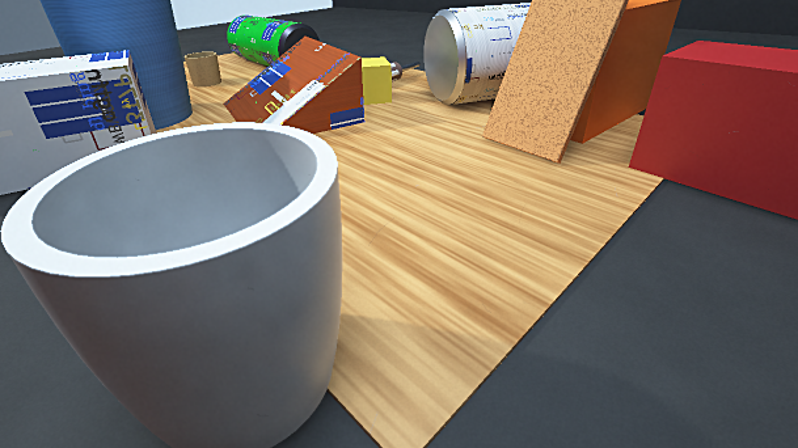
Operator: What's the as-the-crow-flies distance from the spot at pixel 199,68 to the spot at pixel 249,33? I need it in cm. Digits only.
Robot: 8.5
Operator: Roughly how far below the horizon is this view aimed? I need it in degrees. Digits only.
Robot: 35
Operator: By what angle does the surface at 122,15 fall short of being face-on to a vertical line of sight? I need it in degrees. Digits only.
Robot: 88
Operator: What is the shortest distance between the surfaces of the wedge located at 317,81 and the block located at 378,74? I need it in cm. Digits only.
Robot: 1.2
